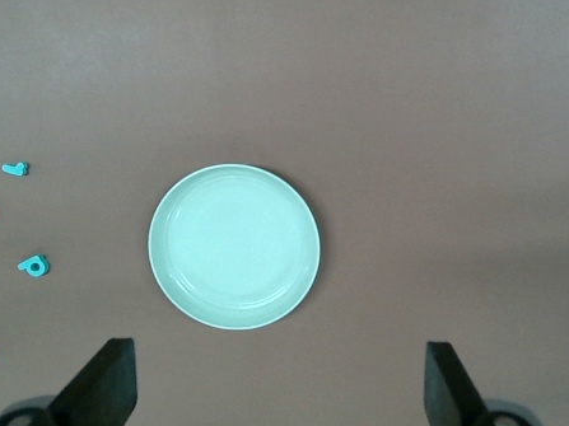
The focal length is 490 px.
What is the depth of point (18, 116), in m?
0.58
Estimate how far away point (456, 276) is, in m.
0.59
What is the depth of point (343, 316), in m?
0.60
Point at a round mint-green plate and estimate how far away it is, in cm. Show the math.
Pixel: (233, 242)
Endpoints: (149, 246), (318, 246)
Size in pixels = 318 - 149 = 169 px
Actual size ~ 19.6 cm
Distance = focal length * actual size / size in pixels = 490 * 19.6 / 169 = 56.8 cm
